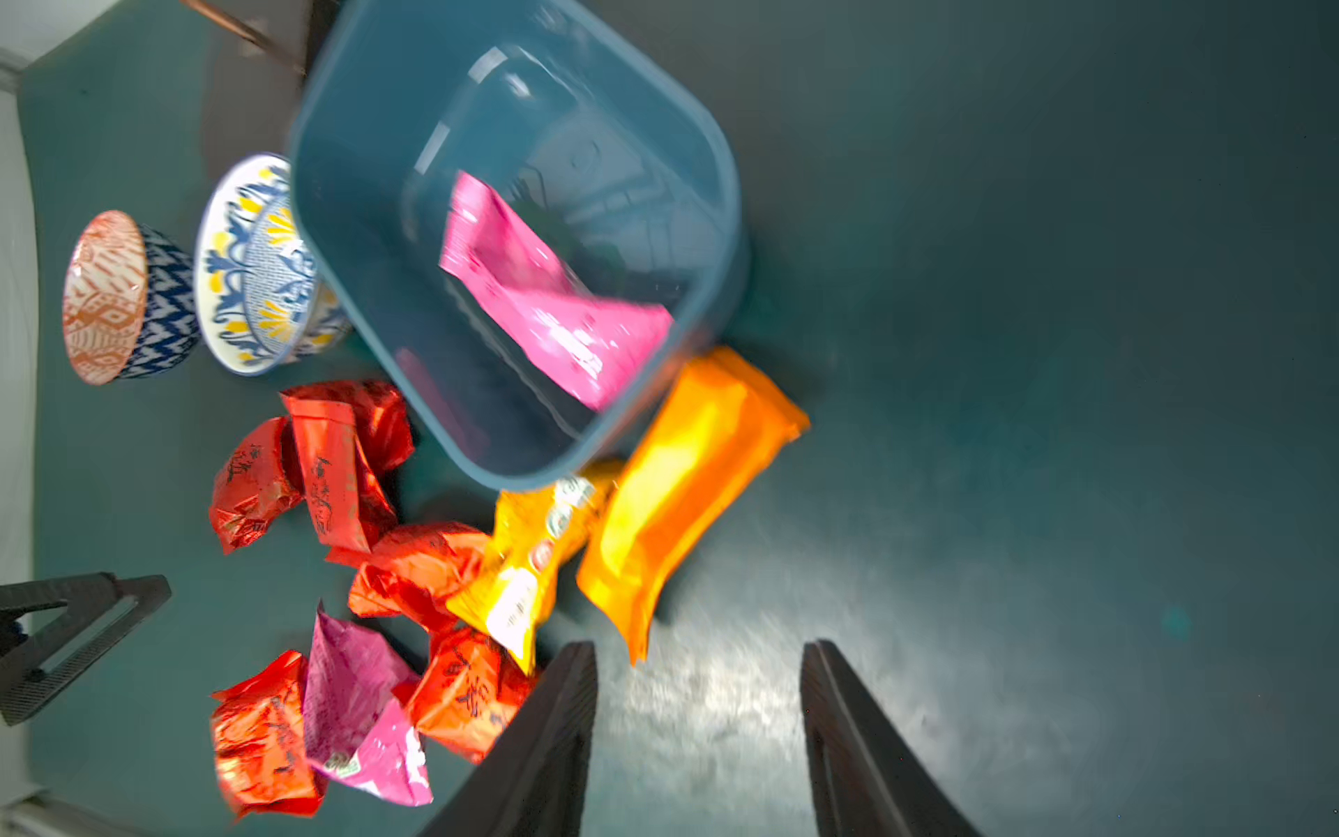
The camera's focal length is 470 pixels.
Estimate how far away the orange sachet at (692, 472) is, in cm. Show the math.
Real size ≈ 13.2 cm
Opposite edges: (598, 606), (762, 374)
Size in pixels = √((762 − 598)² + (606 − 374)²) = 284 px
Distance = focal length × real size / size in pixels = 470 × 13.2 / 284 = 21.8 cm
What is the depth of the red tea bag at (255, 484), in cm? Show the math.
Real size ≈ 5.6 cm
Opposite edges: (231, 456), (281, 513)
Size in pixels = √((281 − 231)² + (513 − 456)²) = 76 px
Distance = focal length × real size / size in pixels = 470 × 5.6 / 76 = 34.6 cm
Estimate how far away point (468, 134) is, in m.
0.288
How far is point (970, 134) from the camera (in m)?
0.204
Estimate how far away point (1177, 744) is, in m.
0.171
